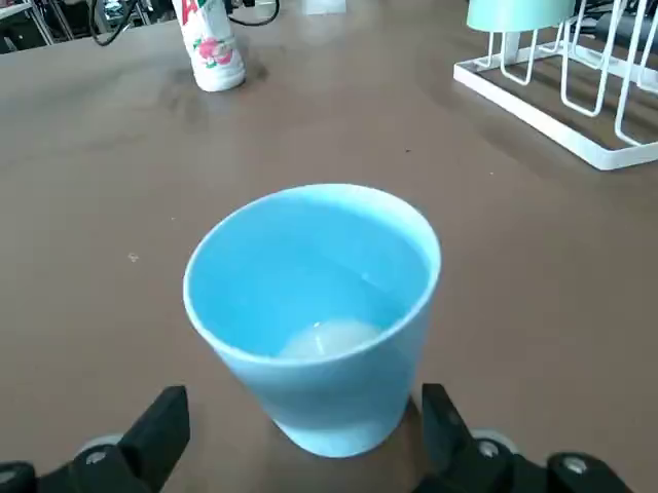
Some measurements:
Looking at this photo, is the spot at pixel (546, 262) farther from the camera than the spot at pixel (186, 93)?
no
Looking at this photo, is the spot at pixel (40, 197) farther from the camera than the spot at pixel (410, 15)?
no
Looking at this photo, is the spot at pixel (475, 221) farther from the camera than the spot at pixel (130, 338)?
yes
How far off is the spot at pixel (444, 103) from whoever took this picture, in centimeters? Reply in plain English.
Approximately 38.9cm.
